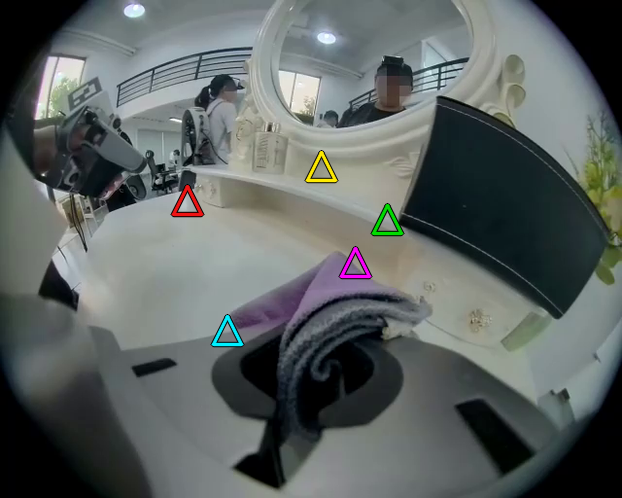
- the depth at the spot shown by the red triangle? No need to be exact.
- 35 centimeters
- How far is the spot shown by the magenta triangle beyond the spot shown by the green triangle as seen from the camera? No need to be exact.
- 9 centimeters
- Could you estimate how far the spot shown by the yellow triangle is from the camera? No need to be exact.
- 26 centimeters
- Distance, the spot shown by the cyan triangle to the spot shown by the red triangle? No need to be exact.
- 43 centimeters
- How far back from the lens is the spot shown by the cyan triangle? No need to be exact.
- 11 centimeters
